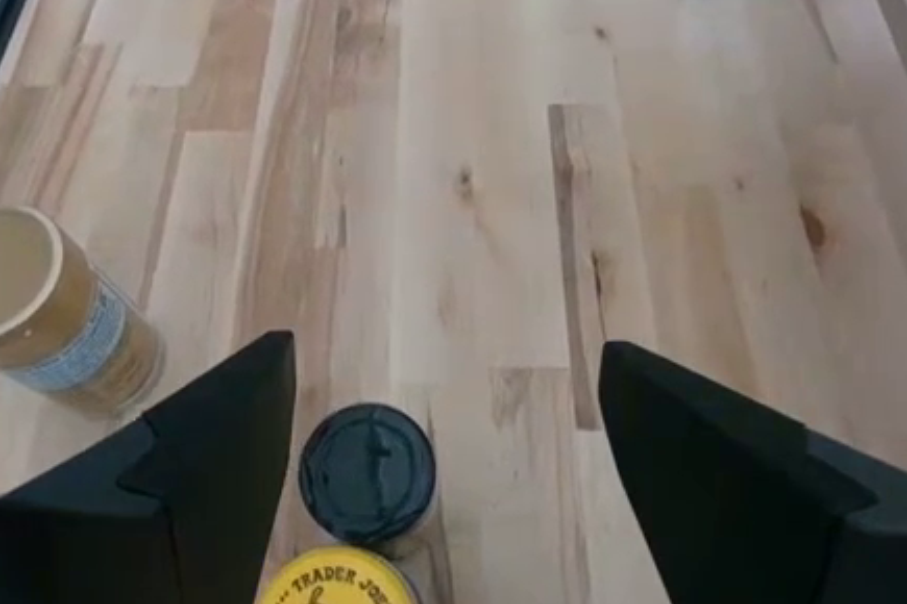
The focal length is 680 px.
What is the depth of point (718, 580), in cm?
7.6
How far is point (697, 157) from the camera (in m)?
0.387
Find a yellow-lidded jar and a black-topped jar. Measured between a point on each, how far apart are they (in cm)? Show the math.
Yellow-lidded jar: pixel (336, 586), depth ≈ 19.8 cm
Black-topped jar: pixel (370, 461), depth ≈ 21.7 cm
Difference across the image ≈ 3.2 cm
Depth difference = 21.7 - 19.8 = 1.9 cm
Distance = √(difference across the image² + depth difference²) = √(3.2² + 1.9²) = 3.7 cm
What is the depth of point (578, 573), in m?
0.292
